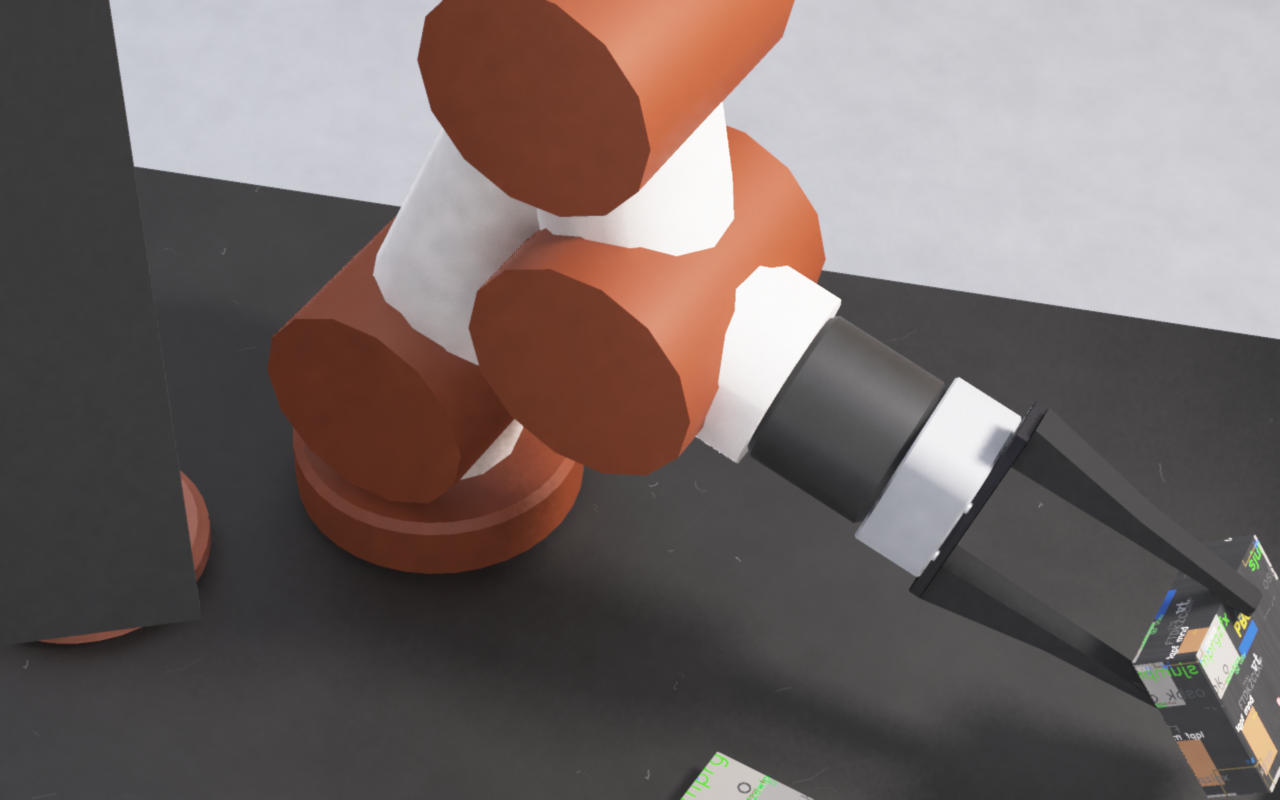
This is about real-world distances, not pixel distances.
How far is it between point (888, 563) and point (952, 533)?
165mm

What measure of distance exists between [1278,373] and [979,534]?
199 millimetres

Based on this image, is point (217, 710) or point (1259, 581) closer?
point (1259, 581)

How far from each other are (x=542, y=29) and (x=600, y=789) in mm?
361

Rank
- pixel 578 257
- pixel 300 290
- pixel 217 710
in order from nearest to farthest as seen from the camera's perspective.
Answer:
pixel 578 257 → pixel 217 710 → pixel 300 290

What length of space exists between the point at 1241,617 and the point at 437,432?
0.361 m

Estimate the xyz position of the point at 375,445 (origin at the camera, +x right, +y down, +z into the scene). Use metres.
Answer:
(-0.121, 0.021, 1.270)

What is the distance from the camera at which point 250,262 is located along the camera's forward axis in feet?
4.807

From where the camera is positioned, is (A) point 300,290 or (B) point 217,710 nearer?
(B) point 217,710

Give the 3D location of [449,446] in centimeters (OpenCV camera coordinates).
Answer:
(-8.5, 2.1, 123.9)

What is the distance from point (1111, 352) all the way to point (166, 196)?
0.513 metres

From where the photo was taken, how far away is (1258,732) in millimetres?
1122

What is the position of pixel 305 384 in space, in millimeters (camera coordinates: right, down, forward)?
(-153, -7, 1269)

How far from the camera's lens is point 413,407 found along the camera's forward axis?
123.6cm

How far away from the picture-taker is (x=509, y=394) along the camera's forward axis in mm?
1168

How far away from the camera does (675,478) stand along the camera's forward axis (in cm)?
135.8

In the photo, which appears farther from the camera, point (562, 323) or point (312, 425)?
point (312, 425)

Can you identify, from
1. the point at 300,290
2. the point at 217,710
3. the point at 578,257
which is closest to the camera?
the point at 578,257

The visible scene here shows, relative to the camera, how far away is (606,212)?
1087 millimetres

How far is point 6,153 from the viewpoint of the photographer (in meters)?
0.921

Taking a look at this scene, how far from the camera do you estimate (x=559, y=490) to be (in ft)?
4.309

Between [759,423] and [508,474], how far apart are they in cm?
20.4

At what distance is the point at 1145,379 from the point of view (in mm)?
1411
